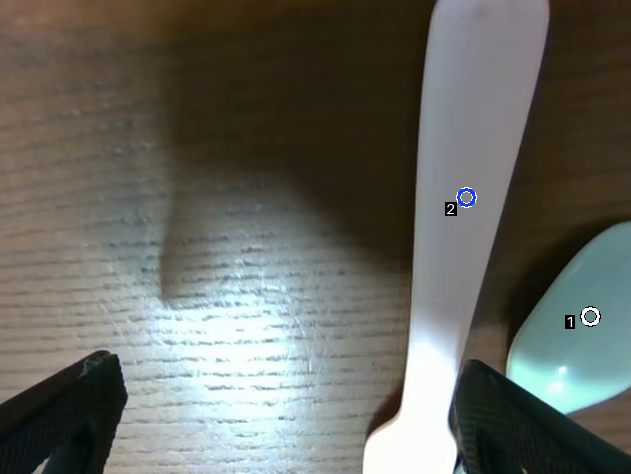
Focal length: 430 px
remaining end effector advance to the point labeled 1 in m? Looks like 0.013m.
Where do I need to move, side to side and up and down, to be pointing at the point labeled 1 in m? 0.074m to the right and 0.011m up, then it's aligned.
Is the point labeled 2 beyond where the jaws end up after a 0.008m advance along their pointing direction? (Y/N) Y.
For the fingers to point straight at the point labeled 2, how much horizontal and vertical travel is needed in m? It needs 0.041m to the right and 0.039m up.
